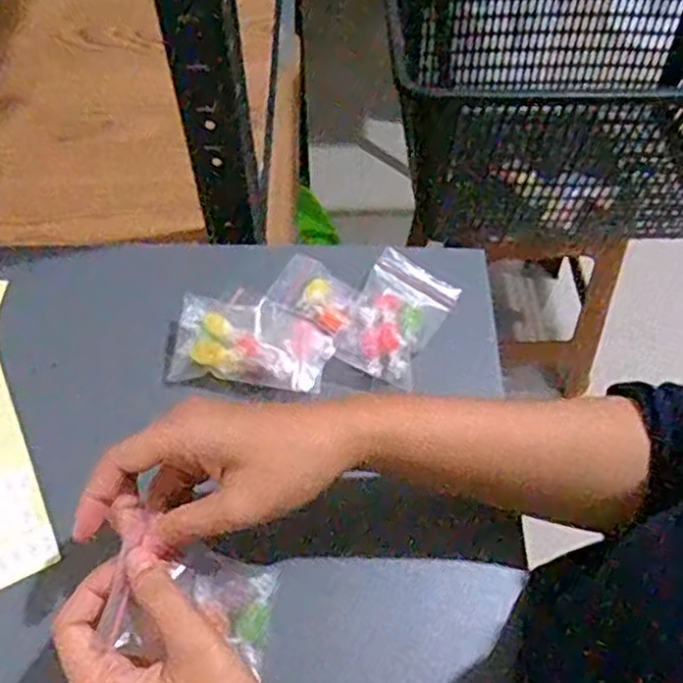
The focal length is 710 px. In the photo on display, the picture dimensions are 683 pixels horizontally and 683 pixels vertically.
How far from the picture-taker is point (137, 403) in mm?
437

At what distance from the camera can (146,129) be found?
2.106 feet

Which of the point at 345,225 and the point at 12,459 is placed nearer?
the point at 12,459

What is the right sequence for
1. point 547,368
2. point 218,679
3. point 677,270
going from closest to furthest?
point 218,679
point 677,270
point 547,368

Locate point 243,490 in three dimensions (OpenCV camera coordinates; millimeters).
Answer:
(-43, 65, 308)

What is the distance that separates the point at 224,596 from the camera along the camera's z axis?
34.7cm

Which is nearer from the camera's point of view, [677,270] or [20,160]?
[20,160]

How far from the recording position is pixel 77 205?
0.60m

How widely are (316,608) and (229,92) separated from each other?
30.8cm

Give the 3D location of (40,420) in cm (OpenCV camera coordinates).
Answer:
(-18.2, 4.8, 42.8)

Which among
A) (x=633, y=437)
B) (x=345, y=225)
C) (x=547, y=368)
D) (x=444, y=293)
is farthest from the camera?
(x=345, y=225)

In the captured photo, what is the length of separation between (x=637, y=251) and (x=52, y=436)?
976 mm

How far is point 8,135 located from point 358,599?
21.15 inches

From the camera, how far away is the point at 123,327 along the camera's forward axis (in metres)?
0.48

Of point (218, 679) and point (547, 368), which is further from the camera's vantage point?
point (547, 368)

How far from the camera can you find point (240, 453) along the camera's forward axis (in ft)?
1.02

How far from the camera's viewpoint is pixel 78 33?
2.455 feet

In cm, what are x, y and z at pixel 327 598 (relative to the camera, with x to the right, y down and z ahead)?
(-0.8, 13.6, 37.5)

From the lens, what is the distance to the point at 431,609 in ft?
1.22

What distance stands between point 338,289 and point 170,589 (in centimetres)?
22.3

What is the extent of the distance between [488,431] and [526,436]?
0.02 metres

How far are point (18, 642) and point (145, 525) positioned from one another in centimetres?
11.1

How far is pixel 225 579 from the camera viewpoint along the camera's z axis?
0.35 metres
